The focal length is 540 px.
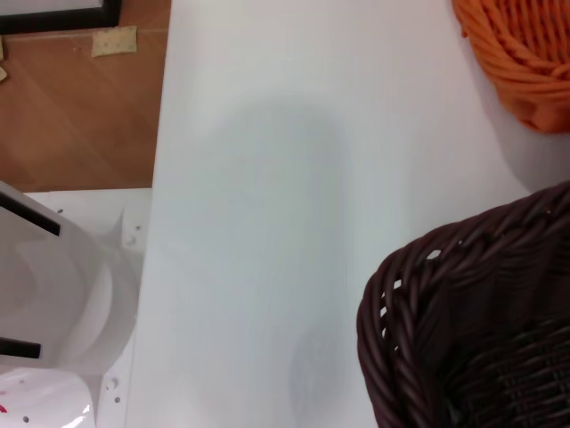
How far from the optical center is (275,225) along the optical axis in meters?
0.29

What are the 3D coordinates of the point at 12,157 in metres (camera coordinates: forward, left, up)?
(1.223, 0.627, 0.130)

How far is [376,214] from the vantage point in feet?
0.93

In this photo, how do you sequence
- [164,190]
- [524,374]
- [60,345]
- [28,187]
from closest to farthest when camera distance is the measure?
[524,374] → [164,190] → [60,345] → [28,187]

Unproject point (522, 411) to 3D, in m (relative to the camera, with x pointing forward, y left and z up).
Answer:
(0.241, -0.102, -0.087)

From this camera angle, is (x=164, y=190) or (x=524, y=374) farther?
(x=164, y=190)

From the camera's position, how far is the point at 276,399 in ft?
0.86

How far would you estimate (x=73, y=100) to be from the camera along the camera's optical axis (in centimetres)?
124.5

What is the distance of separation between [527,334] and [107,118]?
113.1 cm

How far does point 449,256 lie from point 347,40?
19.6cm

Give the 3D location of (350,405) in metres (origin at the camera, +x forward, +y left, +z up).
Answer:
(0.256, -0.028, -0.090)

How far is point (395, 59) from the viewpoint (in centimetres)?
31.0

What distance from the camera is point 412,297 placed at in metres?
0.15

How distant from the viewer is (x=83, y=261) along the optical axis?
0.74 meters

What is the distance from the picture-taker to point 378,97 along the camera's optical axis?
304 mm

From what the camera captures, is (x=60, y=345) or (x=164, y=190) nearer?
(x=164, y=190)

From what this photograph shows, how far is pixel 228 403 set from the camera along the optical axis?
0.870ft

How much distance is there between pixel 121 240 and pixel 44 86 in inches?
23.89

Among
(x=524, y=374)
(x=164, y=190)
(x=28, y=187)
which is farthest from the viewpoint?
(x=28, y=187)

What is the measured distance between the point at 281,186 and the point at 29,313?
0.49 m

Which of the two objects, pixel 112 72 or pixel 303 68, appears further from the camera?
pixel 112 72

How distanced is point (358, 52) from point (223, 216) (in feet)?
0.41

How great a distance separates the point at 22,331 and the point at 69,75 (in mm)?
808
